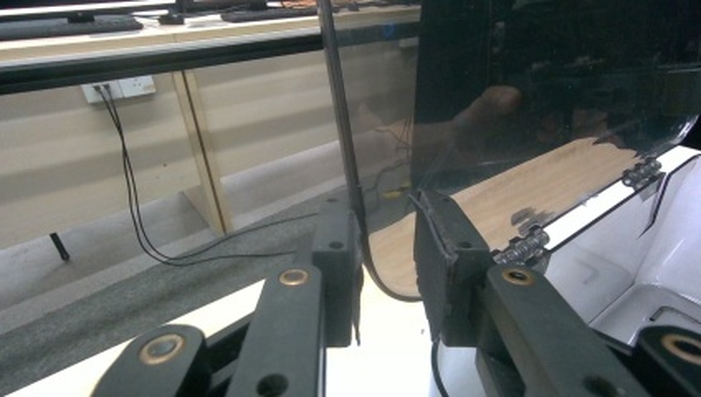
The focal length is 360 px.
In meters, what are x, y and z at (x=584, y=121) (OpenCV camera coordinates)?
(0.110, -0.036, 0.166)

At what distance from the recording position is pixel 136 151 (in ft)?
3.510

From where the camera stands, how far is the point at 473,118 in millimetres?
125

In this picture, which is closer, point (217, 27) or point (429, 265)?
point (429, 265)

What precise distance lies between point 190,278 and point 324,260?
1287 mm

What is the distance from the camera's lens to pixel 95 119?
3.185ft

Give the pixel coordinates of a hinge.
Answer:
(524, 245)

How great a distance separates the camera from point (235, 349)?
6.6 cm

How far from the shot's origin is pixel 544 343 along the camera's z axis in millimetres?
53

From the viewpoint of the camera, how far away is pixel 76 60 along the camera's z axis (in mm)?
651

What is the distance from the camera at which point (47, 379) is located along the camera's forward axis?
0.718 feet

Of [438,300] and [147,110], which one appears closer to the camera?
[438,300]

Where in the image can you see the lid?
(529, 100)

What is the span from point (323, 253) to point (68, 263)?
1.594 m

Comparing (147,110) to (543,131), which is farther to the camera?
(147,110)

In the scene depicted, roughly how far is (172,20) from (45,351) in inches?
42.40

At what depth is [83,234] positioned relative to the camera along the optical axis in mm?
1424

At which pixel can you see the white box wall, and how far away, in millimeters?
(653, 240), 224 millimeters

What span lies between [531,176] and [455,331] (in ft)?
0.337

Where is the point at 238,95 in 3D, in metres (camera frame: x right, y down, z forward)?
(-0.377, -0.351, 1.218)
